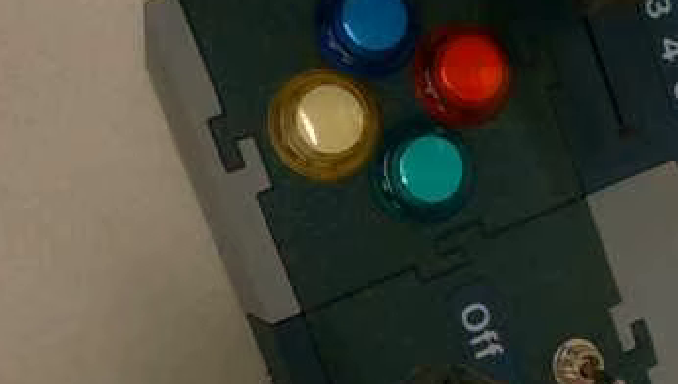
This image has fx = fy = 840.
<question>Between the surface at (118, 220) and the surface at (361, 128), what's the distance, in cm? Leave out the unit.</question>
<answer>12.2</answer>
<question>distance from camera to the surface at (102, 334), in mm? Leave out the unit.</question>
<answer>317</answer>
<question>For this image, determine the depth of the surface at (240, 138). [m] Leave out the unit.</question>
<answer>0.247</answer>
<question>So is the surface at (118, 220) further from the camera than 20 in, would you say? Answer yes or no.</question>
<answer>No.</answer>
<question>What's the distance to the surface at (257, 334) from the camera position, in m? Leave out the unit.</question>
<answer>0.264</answer>
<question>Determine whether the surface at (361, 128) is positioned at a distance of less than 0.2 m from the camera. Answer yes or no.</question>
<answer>No.</answer>
